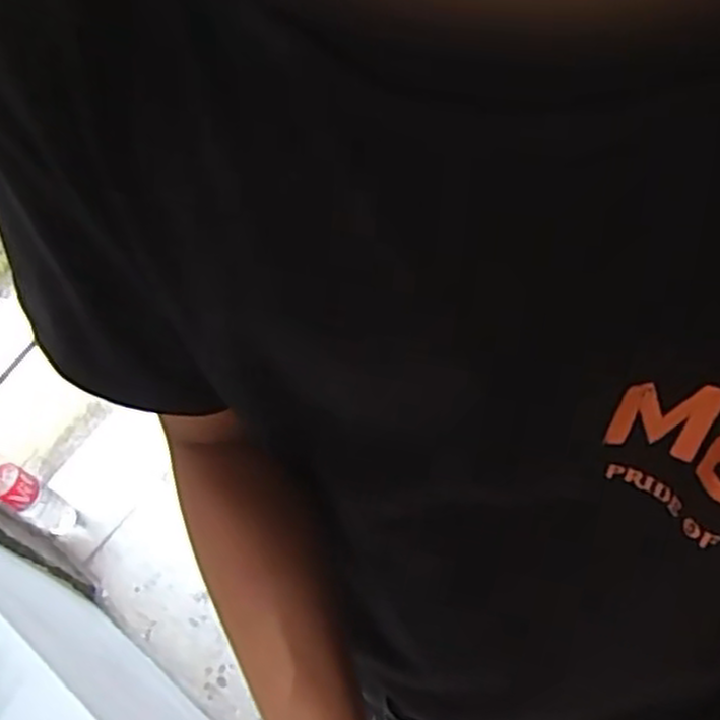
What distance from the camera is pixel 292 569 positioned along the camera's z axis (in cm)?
35.0

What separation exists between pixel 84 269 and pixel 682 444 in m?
0.218

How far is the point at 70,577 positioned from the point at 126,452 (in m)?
0.350

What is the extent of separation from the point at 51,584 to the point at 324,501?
4.339 feet

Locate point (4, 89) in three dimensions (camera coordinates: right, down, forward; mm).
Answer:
(-97, -69, 240)

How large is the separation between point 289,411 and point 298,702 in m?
0.125

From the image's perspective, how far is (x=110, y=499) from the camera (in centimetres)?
177.4

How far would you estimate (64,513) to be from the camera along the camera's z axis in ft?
5.900

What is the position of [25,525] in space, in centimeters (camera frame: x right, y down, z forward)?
(-72.1, 36.3, 166.5)

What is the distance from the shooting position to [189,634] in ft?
4.977

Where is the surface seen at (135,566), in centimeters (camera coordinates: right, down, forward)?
(-48.3, 44.6, 164.0)

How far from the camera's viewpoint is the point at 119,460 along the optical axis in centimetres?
185.9

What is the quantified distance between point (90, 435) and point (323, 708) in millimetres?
1736

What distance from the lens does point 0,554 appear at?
4.511 feet

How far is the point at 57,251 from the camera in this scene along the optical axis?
0.317m

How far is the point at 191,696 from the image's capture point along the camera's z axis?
4.694ft

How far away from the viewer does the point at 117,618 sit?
156.3cm
